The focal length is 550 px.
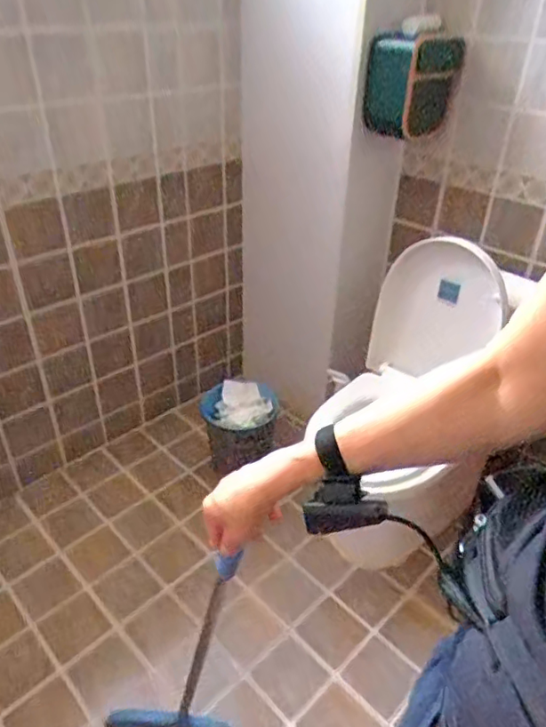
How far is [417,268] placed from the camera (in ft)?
4.099

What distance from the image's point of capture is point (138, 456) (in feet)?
5.426

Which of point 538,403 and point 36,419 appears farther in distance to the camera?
point 36,419

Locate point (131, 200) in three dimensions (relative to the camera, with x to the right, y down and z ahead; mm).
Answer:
(-380, -438, 1474)

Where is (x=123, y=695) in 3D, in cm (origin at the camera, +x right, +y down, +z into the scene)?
(-30.1, 66.8, 110.5)

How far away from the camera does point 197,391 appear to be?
2037 mm

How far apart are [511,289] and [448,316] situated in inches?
8.83

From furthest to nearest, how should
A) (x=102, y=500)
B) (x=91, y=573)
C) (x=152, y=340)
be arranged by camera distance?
(x=152, y=340) > (x=102, y=500) > (x=91, y=573)

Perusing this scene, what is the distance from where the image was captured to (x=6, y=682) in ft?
3.799

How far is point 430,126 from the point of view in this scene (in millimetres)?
1304

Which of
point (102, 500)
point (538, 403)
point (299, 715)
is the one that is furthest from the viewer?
point (102, 500)

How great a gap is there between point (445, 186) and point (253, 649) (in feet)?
3.948

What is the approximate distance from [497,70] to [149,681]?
150.2cm

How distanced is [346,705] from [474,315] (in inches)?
34.46

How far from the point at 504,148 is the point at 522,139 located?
0.138 ft

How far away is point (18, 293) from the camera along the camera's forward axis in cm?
154.4

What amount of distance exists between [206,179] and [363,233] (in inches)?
18.93

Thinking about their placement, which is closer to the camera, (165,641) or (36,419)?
(165,641)

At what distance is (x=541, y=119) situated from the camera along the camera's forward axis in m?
1.202

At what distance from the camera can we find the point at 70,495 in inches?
63.42

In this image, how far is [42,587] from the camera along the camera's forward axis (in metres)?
1.344

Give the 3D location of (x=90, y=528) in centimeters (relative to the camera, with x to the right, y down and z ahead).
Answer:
(-49.3, 44.5, 148.3)

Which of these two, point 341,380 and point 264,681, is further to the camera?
point 341,380
